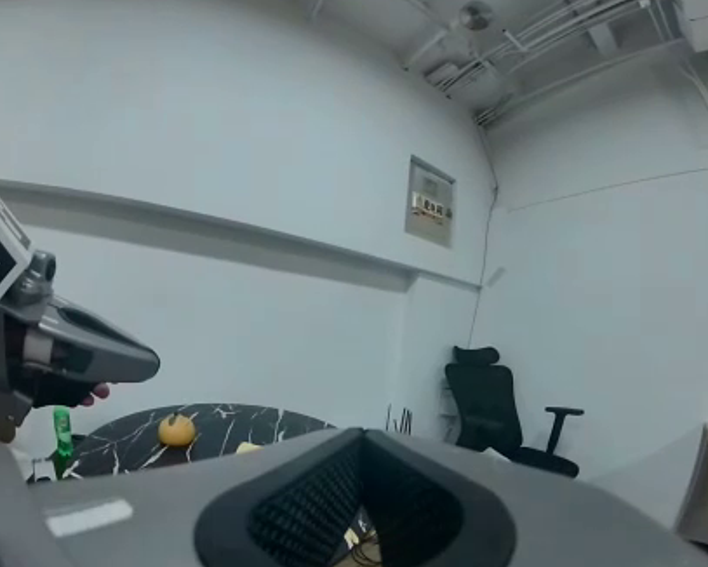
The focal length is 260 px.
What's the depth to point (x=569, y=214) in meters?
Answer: It's roughly 1.43 m from the lens.
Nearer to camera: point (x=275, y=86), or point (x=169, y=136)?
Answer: The nearer one is point (x=169, y=136).
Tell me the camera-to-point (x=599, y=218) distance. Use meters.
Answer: Looks like 1.25 m.
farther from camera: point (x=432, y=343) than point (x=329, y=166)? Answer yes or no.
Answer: Yes
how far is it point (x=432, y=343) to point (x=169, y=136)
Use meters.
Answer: Looks like 1.84 m.
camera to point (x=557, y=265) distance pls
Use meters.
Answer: Looks like 1.46 m.
